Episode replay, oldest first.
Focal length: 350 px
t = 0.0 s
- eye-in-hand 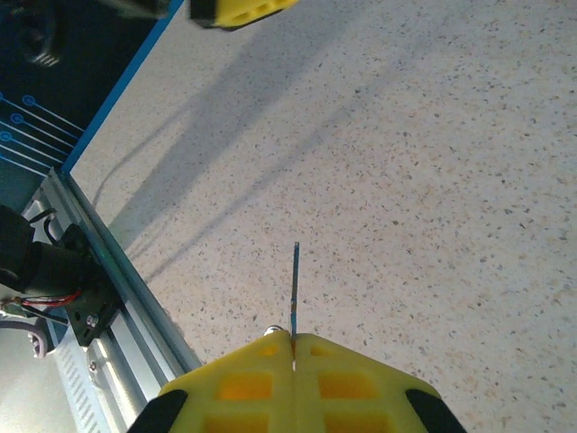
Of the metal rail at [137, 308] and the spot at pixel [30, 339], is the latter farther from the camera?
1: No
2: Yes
2
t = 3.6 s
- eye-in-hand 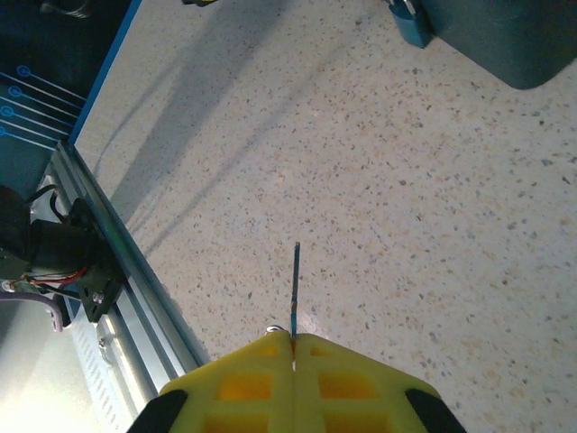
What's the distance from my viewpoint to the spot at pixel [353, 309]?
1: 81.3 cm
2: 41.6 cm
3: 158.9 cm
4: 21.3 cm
4
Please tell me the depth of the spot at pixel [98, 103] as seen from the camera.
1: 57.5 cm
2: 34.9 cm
1
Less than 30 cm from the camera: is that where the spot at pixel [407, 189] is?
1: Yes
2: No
1
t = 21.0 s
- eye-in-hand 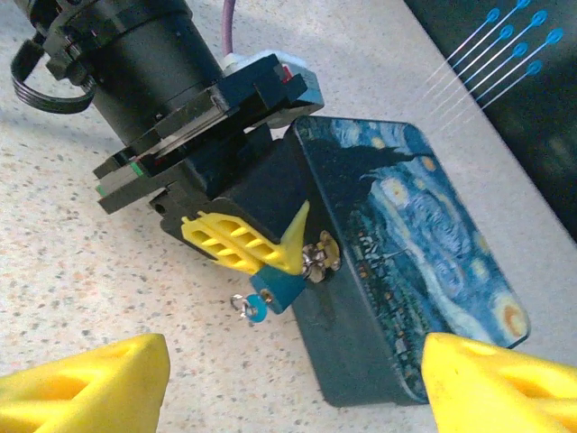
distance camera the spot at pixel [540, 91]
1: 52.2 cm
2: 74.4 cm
1
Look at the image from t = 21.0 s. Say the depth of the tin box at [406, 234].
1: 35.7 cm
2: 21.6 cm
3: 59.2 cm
2
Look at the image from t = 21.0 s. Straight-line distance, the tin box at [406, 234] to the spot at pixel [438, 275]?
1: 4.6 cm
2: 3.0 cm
2
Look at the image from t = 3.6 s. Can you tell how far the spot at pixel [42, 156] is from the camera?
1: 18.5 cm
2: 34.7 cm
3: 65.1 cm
3
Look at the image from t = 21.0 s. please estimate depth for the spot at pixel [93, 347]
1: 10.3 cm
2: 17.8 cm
2
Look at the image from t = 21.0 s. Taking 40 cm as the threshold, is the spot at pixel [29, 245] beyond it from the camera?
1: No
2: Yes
1
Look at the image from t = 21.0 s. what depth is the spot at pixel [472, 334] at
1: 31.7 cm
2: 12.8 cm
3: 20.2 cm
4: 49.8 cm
3
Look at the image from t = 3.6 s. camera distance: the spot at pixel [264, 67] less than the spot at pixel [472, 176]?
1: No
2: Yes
1
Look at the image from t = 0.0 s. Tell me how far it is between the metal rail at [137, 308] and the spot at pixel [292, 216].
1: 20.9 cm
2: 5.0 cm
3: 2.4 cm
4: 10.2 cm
1
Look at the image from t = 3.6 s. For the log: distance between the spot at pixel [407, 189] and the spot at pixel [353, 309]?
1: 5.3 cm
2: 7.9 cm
2
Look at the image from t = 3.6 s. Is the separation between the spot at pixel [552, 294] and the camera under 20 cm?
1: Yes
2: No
1
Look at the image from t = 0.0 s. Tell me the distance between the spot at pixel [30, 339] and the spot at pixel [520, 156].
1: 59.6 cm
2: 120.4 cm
1
